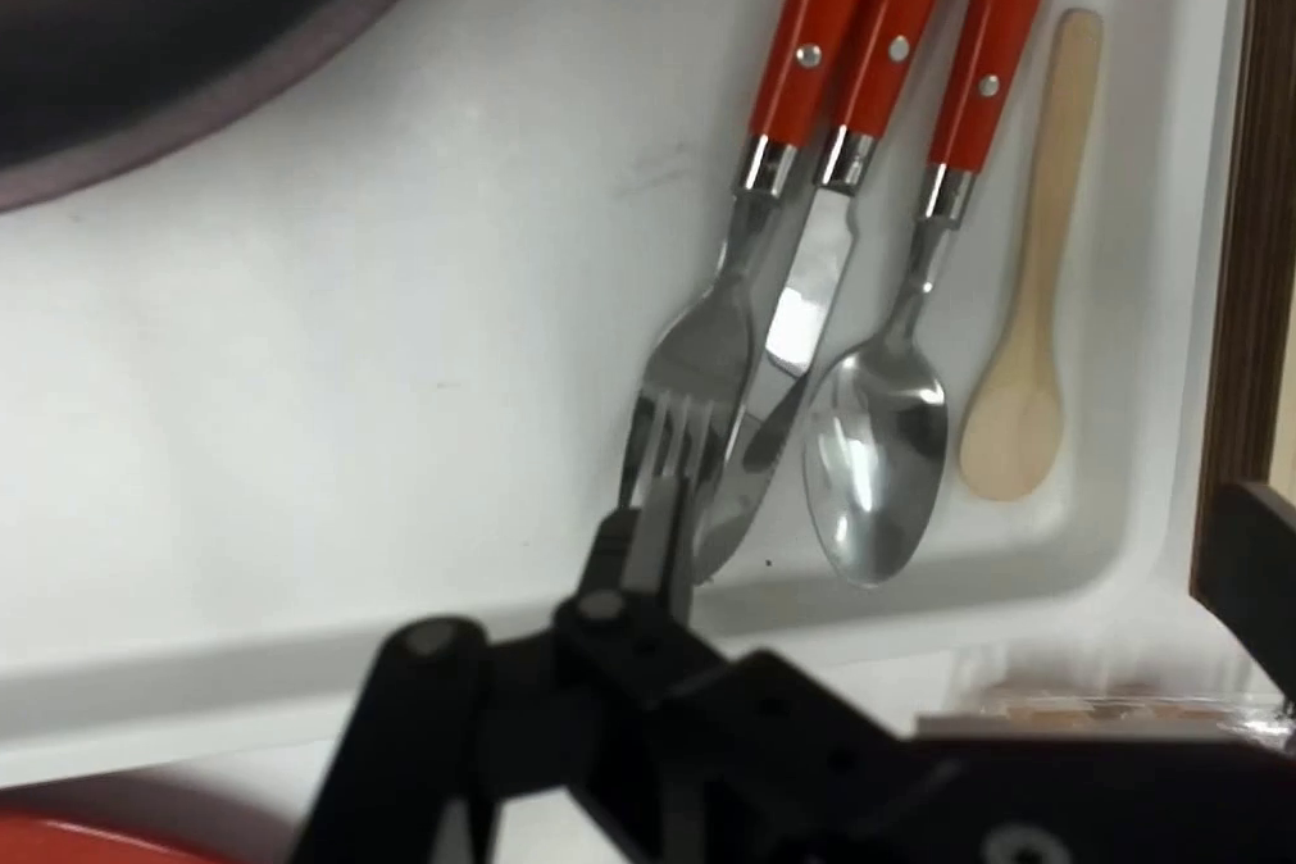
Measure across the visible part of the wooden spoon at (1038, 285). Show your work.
Real size: about 12.5 cm
Endpoints: (999, 500), (1090, 11)
Apparent size = sqrt((1090 - 999)^2 + (500 - 11)^2) = 497 px
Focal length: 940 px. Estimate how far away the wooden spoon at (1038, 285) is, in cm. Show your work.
Depth = focal length * real size / apparent size = 940 * 12.5 / 497 = 23.6 cm
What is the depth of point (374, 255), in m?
0.217
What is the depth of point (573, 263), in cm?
22.5
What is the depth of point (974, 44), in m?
0.213
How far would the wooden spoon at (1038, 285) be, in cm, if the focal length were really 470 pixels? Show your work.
Depth = focal length * real size / apparent size = 470 * 12.5 / 497 = 11.8 cm
